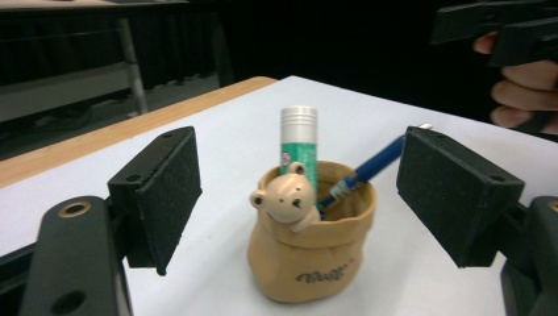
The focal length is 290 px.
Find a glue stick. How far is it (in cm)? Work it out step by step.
Position in the image: (299, 116)
Edges: (282, 148), (316, 148)
Size in the image = 316 - 282 = 34 px
Physical size ≈ 2.3 cm
Depth = focal length * physical size / size in the image = 290 * 2.3 / 34 = 19.6 cm
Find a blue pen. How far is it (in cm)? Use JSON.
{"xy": [374, 165], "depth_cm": 18.8}
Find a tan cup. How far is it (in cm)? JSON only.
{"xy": [304, 262], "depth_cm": 17.8}
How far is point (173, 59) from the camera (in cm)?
232.4
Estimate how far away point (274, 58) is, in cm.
137.7
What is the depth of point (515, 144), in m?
0.418
